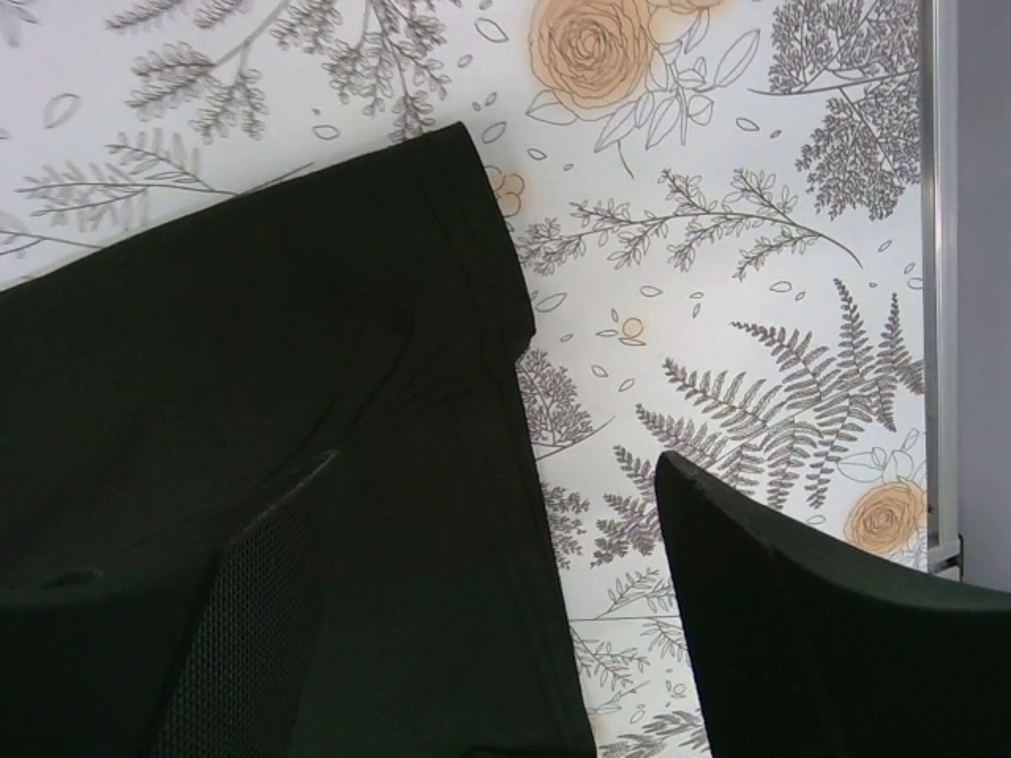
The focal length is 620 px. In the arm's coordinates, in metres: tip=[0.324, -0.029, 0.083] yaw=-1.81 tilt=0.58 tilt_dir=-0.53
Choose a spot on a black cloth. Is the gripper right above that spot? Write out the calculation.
Black cloth: at (342, 307)
Where the gripper would land: (466, 380)
Offset right in the picture ≈ -0.040 m
Offset up in the picture ≈ 0.027 m
Picture right, in the arm's axes = (cos(yaw), sin(yaw)) = (cos(-1.81), sin(-1.81)) = (-0.237, -0.972)
Picture up, in the arm's axes = (-sin(yaw), cos(yaw)) = (0.972, -0.237)
Move = offset right * picture right + offset up * picture up = -0.040 * (-0.237, -0.972) + 0.027 * (0.972, -0.237) = (0.036, 0.032) m
Target = tip + move = (0.324, -0.029) + (0.036, 0.032) = (0.360, 0.003) m
Length of the move = sqrt(0.036^2 + 0.032^2) = 0.048 m
Lined up (within 0.02 m)? 0.048 >= 0.02, so no
